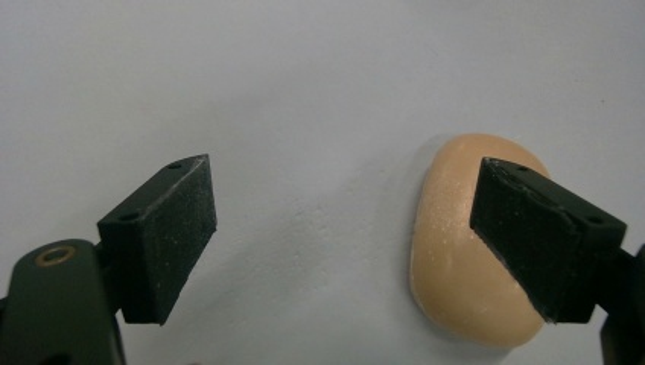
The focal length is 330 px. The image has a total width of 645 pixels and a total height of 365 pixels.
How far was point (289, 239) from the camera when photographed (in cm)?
14.3

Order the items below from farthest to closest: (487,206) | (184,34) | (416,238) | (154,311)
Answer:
(184,34) → (416,238) → (487,206) → (154,311)

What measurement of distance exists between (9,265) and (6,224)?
0.018 metres

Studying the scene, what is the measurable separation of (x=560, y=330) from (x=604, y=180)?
0.293ft

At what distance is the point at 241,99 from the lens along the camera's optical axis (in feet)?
0.563

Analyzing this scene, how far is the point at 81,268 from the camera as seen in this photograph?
6.2 centimetres

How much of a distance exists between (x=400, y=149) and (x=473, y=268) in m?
0.070

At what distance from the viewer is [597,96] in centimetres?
20.2

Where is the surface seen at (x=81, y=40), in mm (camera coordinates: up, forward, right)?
(77, 176, -130)

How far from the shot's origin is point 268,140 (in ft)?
0.535

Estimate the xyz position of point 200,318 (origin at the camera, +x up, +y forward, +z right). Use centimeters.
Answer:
(-5.2, 12.6, -4.7)

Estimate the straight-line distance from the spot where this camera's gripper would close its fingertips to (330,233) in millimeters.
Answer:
47

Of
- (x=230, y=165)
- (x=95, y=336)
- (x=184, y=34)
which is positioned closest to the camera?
(x=95, y=336)

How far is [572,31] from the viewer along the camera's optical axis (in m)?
0.226

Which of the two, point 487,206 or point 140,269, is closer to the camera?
point 140,269

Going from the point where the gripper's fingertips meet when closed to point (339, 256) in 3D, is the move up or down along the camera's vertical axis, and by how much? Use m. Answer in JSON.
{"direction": "down", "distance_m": 0.036}

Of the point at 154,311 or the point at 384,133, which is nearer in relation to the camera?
the point at 154,311

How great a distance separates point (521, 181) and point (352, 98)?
4.44 inches

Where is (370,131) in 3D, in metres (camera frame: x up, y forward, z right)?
(0.027, 0.172, 0.025)

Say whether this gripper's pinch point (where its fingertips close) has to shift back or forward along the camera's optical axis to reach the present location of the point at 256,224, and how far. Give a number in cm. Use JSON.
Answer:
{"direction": "forward", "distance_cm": 3.7}

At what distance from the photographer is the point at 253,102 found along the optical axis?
172mm

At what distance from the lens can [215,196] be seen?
5.82 inches

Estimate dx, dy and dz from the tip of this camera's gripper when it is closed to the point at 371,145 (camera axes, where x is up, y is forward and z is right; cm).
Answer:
(1.4, 6.1, 2.0)

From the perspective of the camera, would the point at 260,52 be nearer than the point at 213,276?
No

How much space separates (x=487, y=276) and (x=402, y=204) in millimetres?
48

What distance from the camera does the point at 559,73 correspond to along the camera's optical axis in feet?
0.679

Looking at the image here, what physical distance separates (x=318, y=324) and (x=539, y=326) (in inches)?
3.23
